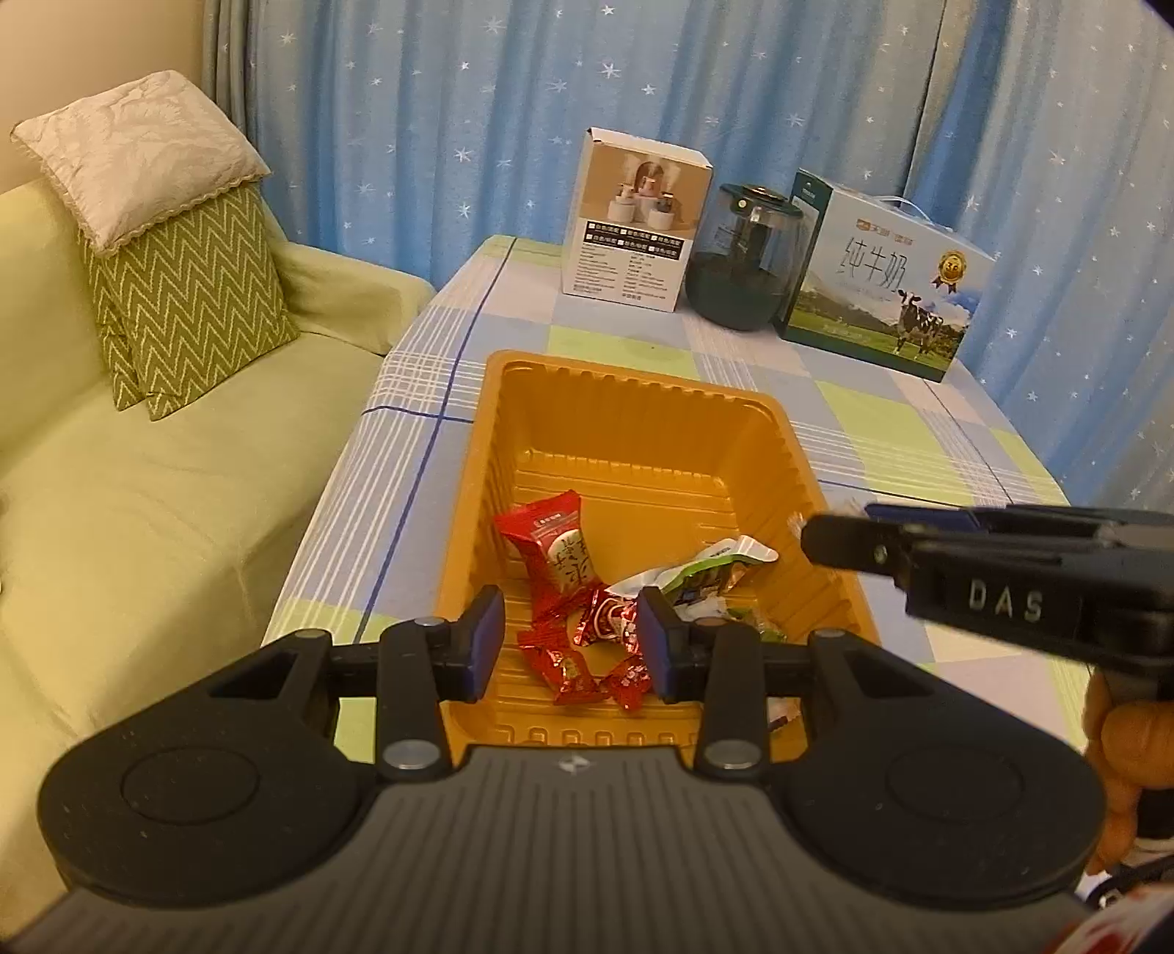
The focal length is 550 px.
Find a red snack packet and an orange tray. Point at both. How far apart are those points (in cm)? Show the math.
Red snack packet: at (544, 531), depth ≈ 28.1 cm
Orange tray: at (674, 465), depth ≈ 40.4 cm
Gap in the image plane ≈ 9.6 cm
Depth gap = 40.4 - 28.1 = 12.3 cm
Total distance = √(gap in the image plane² + depth gap²) = √(9.6² + 12.3²) = 15.6 cm
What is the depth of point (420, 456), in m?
0.371
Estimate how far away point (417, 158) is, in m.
0.966
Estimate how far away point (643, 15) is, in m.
0.659
